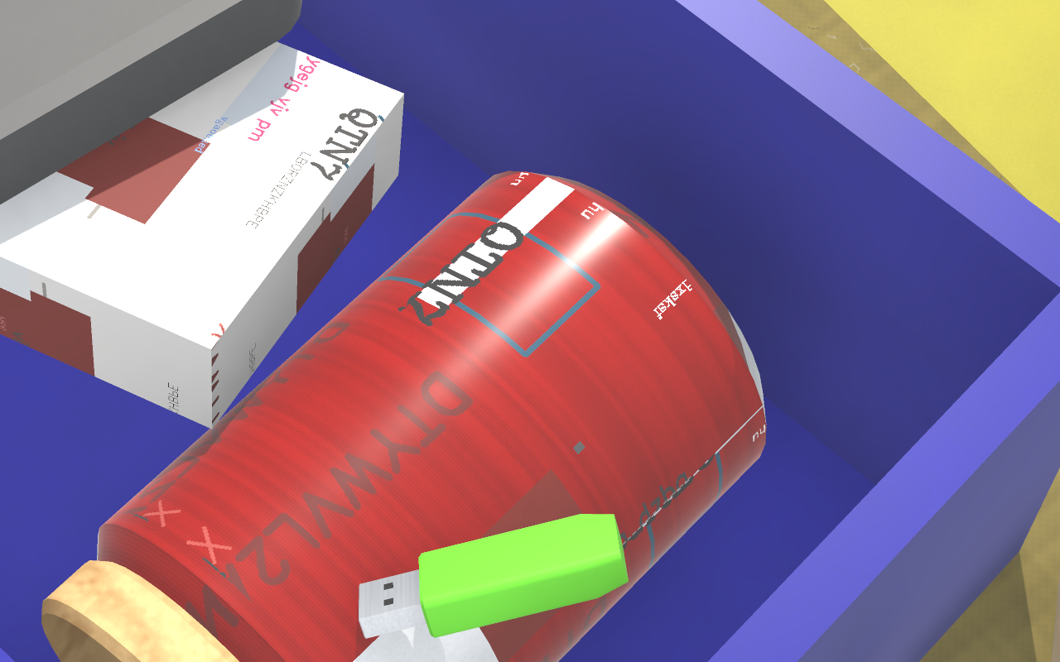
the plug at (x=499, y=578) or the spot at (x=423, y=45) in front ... The plug at (x=499, y=578).
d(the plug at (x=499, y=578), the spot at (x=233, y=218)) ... 10.0 cm.
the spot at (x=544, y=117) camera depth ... 55.6 cm.
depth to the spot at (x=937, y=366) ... 50.4 cm.
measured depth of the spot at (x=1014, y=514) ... 51.0 cm.
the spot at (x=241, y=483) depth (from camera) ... 47.0 cm.
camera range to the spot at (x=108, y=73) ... 48.9 cm.
